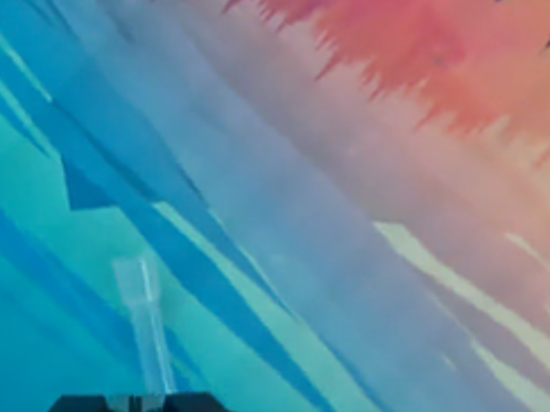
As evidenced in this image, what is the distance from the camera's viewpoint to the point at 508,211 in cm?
37.4

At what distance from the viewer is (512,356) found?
378 mm

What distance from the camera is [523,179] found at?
374 mm

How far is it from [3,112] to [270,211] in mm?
100

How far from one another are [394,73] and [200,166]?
0.08 metres

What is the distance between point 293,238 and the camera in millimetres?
365

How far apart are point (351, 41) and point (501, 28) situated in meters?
0.05

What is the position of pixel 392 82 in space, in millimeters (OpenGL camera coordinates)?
(41, 43, -365)

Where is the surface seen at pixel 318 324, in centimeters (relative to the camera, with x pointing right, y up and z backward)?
(1.5, -4.2, -36.8)

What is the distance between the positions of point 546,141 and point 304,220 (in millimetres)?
89

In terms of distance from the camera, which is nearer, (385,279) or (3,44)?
(3,44)

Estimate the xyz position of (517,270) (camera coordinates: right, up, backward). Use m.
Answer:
(0.084, -0.022, -0.376)

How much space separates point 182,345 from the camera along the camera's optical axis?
0.36m

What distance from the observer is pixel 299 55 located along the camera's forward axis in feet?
1.18

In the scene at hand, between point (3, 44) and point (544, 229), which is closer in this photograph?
point (3, 44)

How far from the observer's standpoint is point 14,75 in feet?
1.14

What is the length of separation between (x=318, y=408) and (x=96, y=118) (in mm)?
129

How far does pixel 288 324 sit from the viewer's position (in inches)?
14.45

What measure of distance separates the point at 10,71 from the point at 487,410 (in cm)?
20.6

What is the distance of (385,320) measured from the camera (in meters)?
0.37
